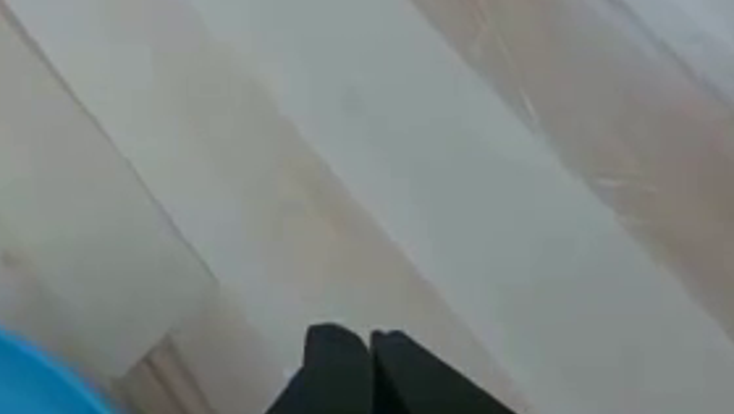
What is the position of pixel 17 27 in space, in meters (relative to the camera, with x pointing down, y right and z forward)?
(-0.056, -0.108, 0.255)

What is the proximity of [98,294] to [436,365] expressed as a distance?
6.64 inches

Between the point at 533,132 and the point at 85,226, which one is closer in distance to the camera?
the point at 533,132

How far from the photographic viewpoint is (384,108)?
222 millimetres

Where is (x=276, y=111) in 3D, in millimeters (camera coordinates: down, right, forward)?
(-26, -25, 230)

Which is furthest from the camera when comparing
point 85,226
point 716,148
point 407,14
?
point 85,226

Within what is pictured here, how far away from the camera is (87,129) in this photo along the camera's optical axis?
24.5 cm

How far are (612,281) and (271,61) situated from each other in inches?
4.10

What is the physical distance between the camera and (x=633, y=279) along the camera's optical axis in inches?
8.00

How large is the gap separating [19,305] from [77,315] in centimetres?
2.1

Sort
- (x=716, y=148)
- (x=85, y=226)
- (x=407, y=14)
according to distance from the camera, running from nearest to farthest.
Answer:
(x=716, y=148), (x=407, y=14), (x=85, y=226)

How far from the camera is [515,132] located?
8.37 inches

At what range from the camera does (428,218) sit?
217 mm

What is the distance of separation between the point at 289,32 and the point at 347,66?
19 mm

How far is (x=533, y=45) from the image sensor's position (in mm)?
213

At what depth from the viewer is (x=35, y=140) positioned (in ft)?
0.819

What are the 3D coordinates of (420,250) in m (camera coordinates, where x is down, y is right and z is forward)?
(0.011, 0.013, 0.217)

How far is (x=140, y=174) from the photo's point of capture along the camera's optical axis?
239 millimetres

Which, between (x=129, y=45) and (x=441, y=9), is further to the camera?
(x=129, y=45)

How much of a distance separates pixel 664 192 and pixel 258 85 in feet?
0.349

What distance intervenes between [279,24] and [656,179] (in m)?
0.104

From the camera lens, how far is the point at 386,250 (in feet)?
0.719
